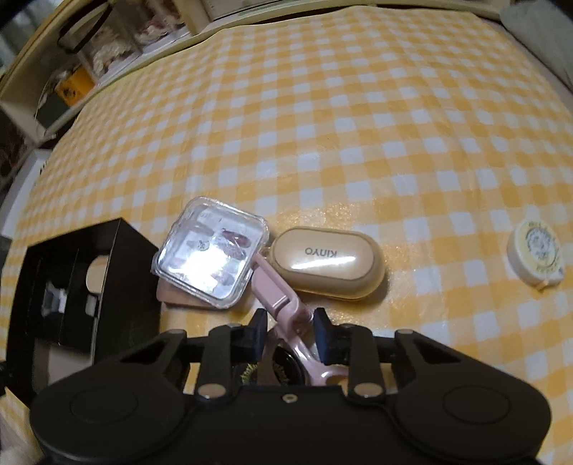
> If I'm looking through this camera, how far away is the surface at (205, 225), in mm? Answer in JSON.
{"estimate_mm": 205}
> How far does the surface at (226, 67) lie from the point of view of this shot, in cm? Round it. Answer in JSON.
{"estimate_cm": 32}
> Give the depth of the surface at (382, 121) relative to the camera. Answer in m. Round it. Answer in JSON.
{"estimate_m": 0.23}
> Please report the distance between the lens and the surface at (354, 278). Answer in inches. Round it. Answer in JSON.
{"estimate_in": 6}
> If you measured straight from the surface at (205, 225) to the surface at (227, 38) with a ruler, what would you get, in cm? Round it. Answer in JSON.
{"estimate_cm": 39}
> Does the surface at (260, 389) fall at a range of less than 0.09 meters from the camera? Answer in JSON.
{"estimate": true}
